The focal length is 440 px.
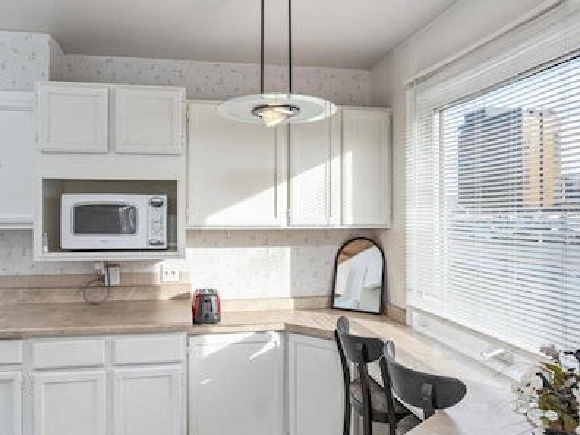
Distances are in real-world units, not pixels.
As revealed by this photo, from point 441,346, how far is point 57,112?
245 centimetres

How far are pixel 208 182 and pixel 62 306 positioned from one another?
1193mm

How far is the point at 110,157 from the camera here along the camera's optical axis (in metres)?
2.49

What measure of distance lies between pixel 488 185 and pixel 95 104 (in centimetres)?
213

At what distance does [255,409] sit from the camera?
2629mm

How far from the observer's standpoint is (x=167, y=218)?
9.06 ft

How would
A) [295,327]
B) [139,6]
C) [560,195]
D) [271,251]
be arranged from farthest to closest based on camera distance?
[271,251], [295,327], [139,6], [560,195]

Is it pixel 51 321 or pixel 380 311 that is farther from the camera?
pixel 380 311

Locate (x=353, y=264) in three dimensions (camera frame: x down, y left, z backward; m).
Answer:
(0.33, -0.43, -3.16)

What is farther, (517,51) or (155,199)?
(155,199)

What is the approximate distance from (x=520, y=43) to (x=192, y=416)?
2491 millimetres

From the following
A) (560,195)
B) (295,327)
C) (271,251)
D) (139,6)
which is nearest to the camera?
(560,195)

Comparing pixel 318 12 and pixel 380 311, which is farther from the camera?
pixel 380 311

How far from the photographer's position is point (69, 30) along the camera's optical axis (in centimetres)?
247

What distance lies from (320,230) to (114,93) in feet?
5.39

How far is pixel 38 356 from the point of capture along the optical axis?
2.14 metres

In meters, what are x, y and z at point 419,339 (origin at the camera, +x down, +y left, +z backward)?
(0.66, -0.70, -2.50)

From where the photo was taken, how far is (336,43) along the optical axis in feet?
9.09

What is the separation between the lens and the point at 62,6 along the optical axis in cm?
219

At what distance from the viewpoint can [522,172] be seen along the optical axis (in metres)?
1.93

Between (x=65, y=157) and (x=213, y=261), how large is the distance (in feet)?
3.80

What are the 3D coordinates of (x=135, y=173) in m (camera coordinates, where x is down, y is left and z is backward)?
(-0.26, 0.91, -2.52)

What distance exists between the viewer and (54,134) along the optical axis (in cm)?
239
